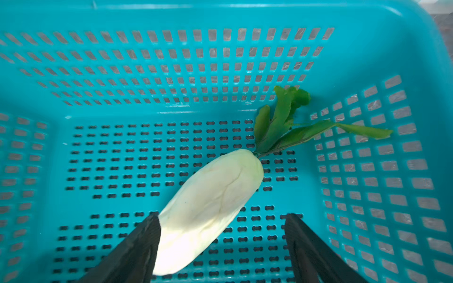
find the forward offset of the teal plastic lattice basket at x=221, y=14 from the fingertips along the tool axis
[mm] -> approximately 62 millimeters
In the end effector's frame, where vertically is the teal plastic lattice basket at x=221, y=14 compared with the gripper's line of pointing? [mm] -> up 107 millimeters
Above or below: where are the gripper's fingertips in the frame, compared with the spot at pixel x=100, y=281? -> above
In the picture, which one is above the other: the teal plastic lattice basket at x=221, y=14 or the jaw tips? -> the teal plastic lattice basket at x=221, y=14
